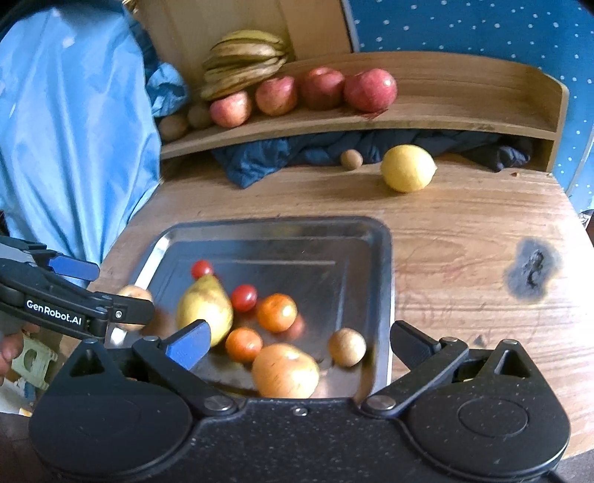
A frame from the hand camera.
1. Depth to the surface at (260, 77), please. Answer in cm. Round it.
33
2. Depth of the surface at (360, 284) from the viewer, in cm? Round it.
26
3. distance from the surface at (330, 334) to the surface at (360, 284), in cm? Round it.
6
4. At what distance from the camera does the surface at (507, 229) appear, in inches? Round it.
10
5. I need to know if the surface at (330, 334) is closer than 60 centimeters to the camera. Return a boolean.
true
